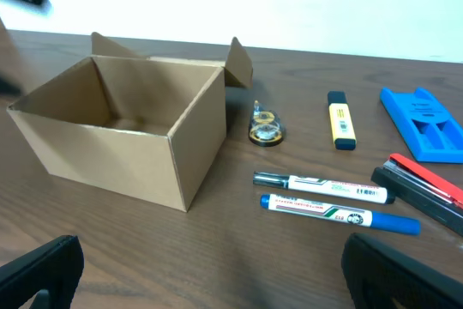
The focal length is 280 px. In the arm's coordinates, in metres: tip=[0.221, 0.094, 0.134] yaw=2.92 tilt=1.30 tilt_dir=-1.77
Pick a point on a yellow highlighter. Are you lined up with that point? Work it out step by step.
Yellow highlighter: at (340, 116)
Spot straight below the gripper: below the picture
Error right in the picture ≈ 0.162 m
Error up in the picture ≈ 0.264 m
Picture right, in the arm's axes = (cos(yaw), sin(yaw)) = (cos(2.92), sin(2.92)) = (-0.976, 0.220)
Picture up, in the arm's axes = (-sin(yaw), cos(yaw)) = (-0.220, -0.976)
Move = error right · picture right + error up · picture up = 0.162 · (-0.976, 0.220) + 0.264 · (-0.220, -0.976) = (-0.216, -0.222) m
Goal = tip + move = (0.221, 0.094) + (-0.216, -0.222) = (0.005, -0.128) m
Distance to move = √((-0.216)² + (-0.222)²) = 0.310 m
Lined up (within 0.02 m)? 0.310 ≥ 0.02, so no
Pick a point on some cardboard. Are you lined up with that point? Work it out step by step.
Cardboard: at (121, 123)
Spot straight below the gripper: below the picture
Error right in the picture ≈ -0.149 m
Error up in the picture ≈ 0.303 m
Picture right, in the arm's axes = (cos(yaw), sin(yaw)) = (cos(2.92), sin(2.92)) = (-0.976, 0.220)
Picture up, in the arm's axes = (-sin(yaw), cos(yaw)) = (-0.220, -0.976)
Move = error right · picture right + error up · picture up = -0.149 · (-0.976, 0.220) + 0.303 · (-0.220, -0.976) = (0.079, -0.329) m
Goal = tip + move = (0.221, 0.094) + (0.079, -0.329) = (0.300, -0.235) m
Distance to move = √(0.079² + (-0.329)²) = 0.338 m
Lined up (within 0.02 m)? 0.338 ≥ 0.02, so no
